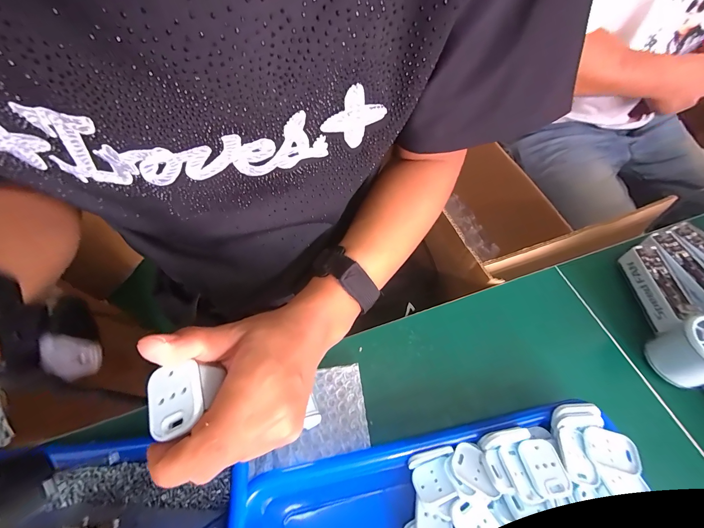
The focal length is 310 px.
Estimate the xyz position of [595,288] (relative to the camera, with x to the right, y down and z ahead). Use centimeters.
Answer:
(32.9, 3.3, 41.4)

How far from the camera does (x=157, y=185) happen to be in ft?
0.643

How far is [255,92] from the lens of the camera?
0.149m

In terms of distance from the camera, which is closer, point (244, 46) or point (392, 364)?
point (244, 46)

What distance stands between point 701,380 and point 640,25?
0.624 m

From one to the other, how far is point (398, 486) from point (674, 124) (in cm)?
104.8

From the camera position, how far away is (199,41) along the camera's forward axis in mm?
126

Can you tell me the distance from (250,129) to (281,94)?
0.026 metres

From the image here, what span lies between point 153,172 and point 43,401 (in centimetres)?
21.2

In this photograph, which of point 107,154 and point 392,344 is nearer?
point 107,154

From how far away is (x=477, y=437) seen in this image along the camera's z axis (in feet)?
0.881

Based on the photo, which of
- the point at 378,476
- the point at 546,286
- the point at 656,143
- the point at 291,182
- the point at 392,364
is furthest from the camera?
the point at 656,143

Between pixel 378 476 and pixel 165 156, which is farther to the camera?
pixel 378 476

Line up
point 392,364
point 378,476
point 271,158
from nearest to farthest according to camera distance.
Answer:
point 271,158
point 378,476
point 392,364

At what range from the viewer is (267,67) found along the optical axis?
14.4 centimetres

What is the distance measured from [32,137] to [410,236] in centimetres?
26.7

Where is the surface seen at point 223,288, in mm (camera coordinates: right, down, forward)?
(-128, 24, 306)

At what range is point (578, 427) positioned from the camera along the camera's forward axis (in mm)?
267

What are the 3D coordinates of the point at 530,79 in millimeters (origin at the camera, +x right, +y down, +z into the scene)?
(123, -128, 212)

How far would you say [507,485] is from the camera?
0.238 m

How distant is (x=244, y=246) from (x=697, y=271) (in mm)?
489

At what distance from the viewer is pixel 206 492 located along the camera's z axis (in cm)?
25.7

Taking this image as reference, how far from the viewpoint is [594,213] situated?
0.640m
